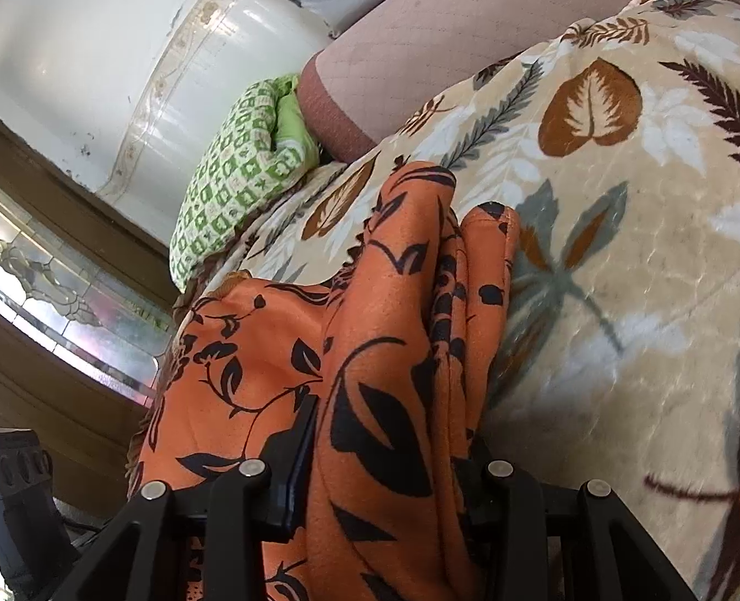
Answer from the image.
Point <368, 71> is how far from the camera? 48.8 cm.
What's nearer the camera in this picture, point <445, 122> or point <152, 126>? The nearer one is point <445, 122>.
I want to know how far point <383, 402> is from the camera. Somewhere near 7.4 cm.
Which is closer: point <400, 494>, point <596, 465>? Point <400, 494>, I think.
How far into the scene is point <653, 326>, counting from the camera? The depth is 11.3 cm.
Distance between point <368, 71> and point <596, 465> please ~61.1 cm
